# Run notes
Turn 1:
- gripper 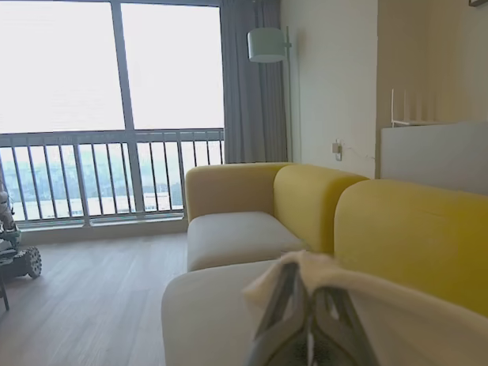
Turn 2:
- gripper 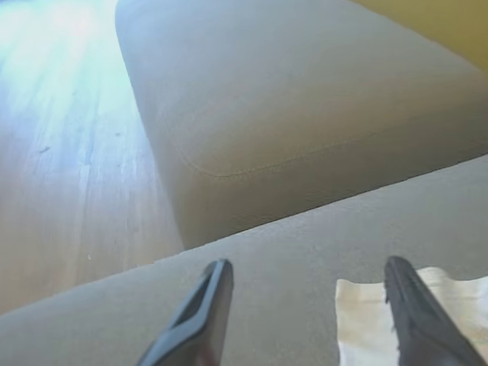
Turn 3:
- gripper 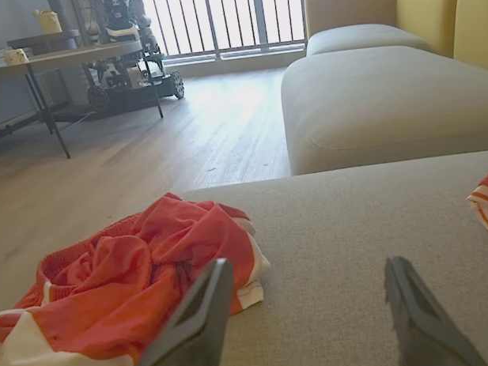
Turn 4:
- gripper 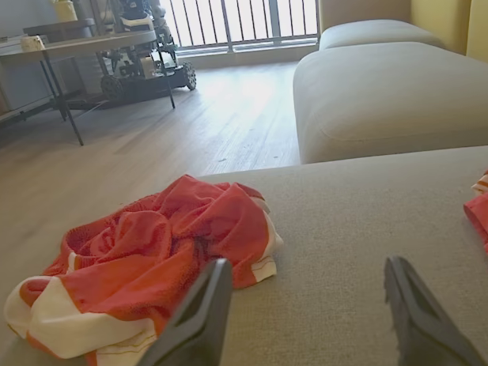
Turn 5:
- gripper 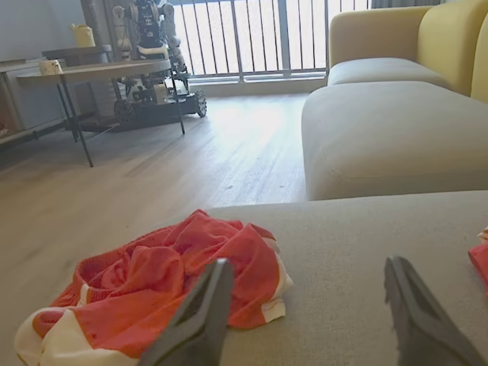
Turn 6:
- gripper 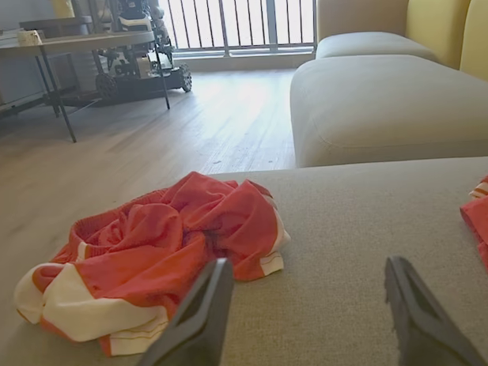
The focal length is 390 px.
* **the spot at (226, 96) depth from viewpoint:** 2.97 metres
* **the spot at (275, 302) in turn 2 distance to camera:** 0.29 metres
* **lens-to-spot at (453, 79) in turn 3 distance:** 0.90 metres
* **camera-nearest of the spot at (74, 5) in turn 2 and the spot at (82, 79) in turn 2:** the spot at (82, 79) in turn 2
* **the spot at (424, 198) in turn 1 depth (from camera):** 1.07 metres
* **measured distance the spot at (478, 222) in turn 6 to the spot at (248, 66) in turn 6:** 3.89 metres
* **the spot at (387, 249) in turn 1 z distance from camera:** 1.15 metres
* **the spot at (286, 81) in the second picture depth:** 0.64 metres
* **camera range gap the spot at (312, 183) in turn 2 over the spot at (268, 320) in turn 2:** 0.25 metres
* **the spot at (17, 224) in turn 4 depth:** 1.42 metres
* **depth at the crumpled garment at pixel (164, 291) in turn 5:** 0.32 metres
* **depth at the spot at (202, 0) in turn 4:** 4.06 metres
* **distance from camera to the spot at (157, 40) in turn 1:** 3.85 metres
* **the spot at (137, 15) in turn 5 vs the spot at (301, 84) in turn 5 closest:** the spot at (137, 15) in turn 5
